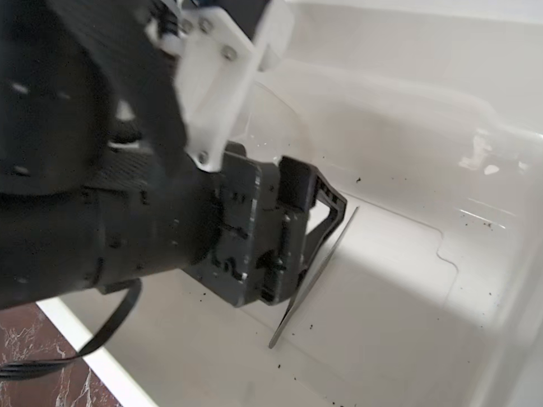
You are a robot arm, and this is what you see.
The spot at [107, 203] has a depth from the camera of 5.5 inches.
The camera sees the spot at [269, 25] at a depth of 7.1 inches.
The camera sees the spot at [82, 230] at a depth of 5.3 inches.
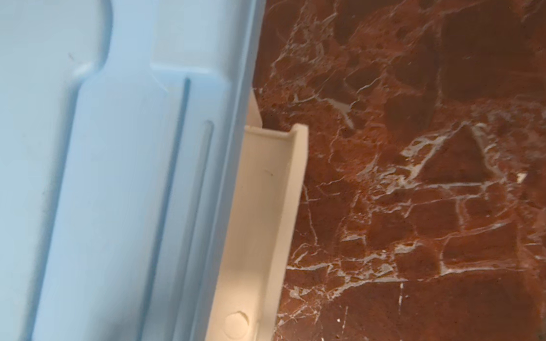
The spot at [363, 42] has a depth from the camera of 11.0 inches.
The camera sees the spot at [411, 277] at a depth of 9.8 inches.
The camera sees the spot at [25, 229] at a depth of 3.9 inches.
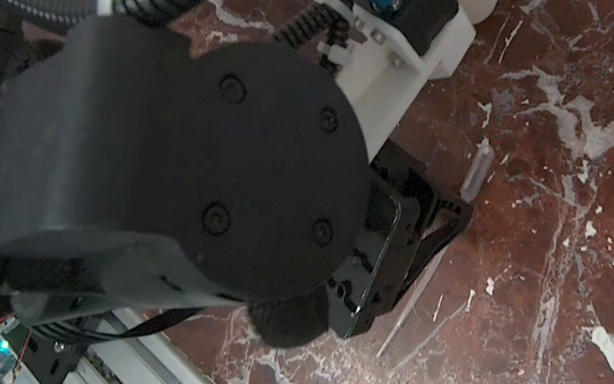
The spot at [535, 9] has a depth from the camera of 12.6 inches.
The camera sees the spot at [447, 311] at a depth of 12.8 inches.
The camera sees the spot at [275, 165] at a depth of 5.1 inches.
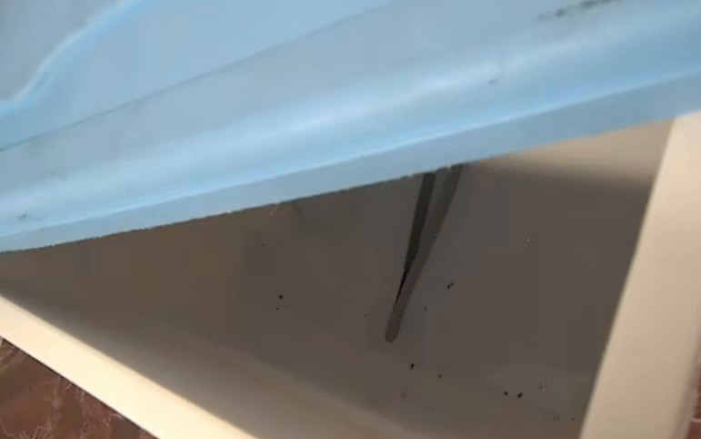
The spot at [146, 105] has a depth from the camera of 6.1 inches.
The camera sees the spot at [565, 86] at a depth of 3.7 inches.
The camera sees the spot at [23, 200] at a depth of 7.1 inches.
